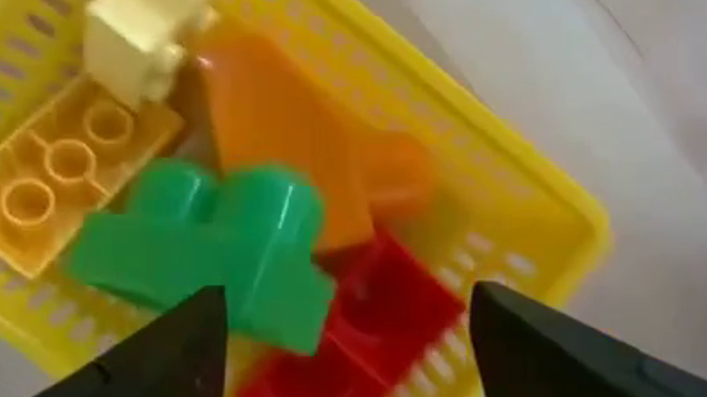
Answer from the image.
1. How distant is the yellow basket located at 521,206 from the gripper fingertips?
7.3 centimetres
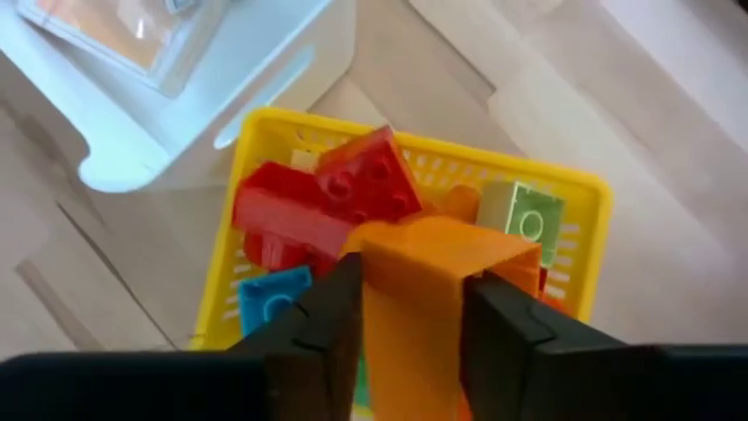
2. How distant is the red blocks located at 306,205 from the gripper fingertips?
5.1 centimetres
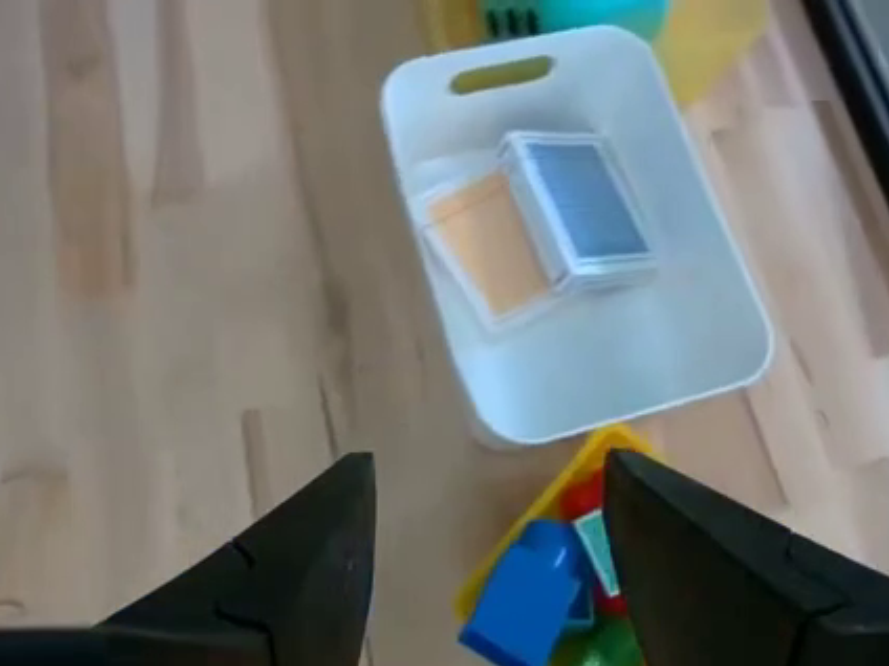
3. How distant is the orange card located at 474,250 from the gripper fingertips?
27.0 centimetres
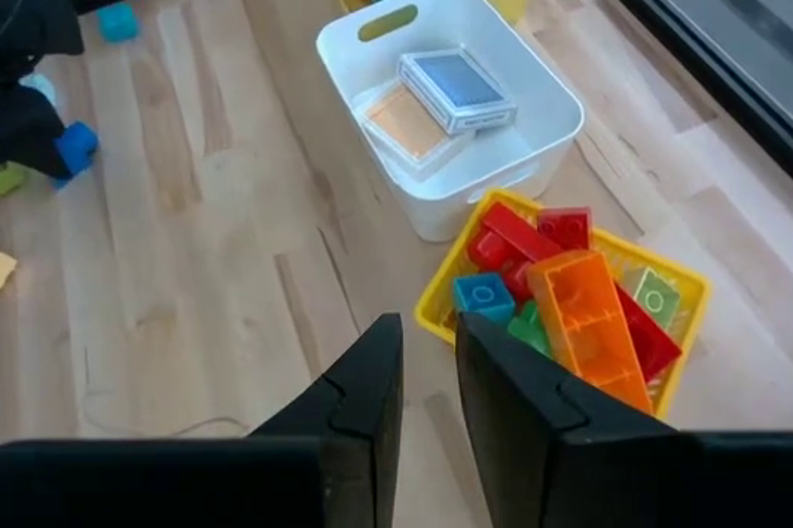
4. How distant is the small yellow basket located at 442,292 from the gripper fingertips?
21.0 centimetres
